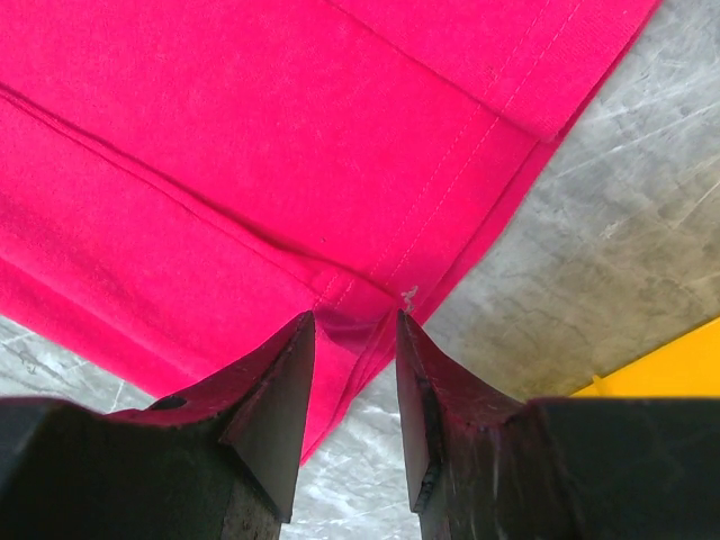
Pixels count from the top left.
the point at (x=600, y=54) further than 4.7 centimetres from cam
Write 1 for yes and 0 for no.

1

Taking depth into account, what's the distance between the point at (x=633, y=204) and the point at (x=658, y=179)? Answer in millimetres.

9

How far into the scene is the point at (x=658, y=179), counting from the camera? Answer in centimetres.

13.0

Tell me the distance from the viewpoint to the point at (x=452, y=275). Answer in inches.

6.1

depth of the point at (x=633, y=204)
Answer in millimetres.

135

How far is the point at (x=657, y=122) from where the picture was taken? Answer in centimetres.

12.3

